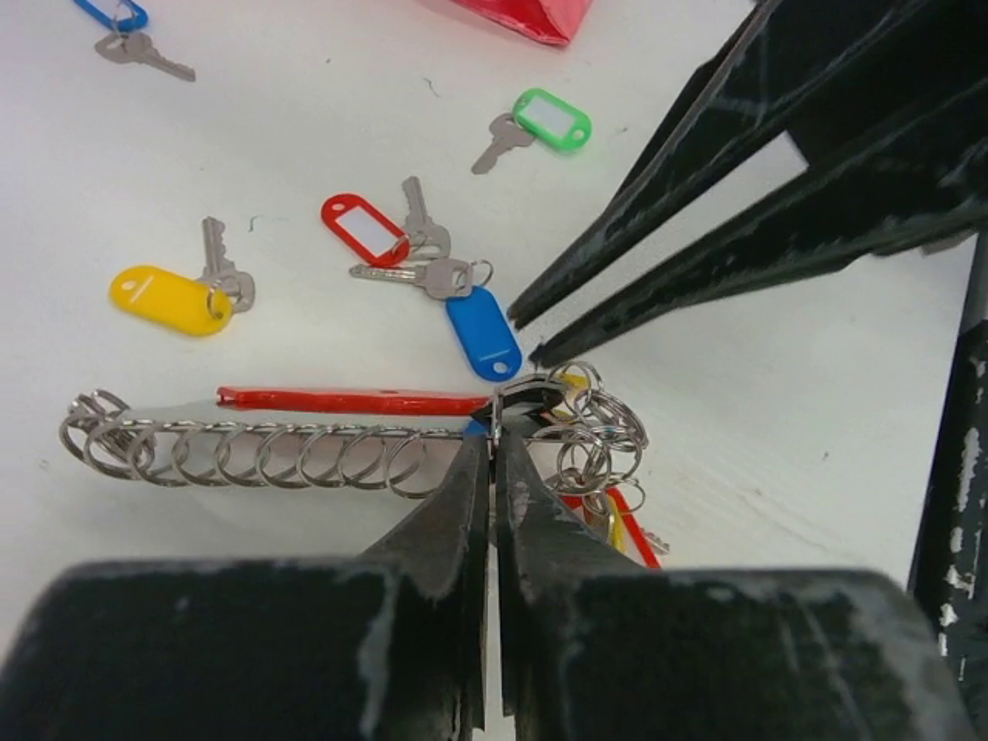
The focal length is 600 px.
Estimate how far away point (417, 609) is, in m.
0.04
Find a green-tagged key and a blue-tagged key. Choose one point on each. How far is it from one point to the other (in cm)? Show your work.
Green-tagged key: at (564, 127), depth ≈ 31.9 cm
Blue-tagged key: at (479, 320), depth ≈ 25.6 cm
Difference across the image ≈ 11.6 cm
Depth difference = 31.9 - 25.6 = 6.3 cm
Straight-line distance = sqrt(difference across the image^2 + depth difference^2) = sqrt(11.6^2 + 6.3^2) = 13.2 cm
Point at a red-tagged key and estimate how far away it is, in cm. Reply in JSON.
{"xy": [382, 246], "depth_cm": 26.6}
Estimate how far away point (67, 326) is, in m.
0.22
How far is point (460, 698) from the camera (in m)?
0.06
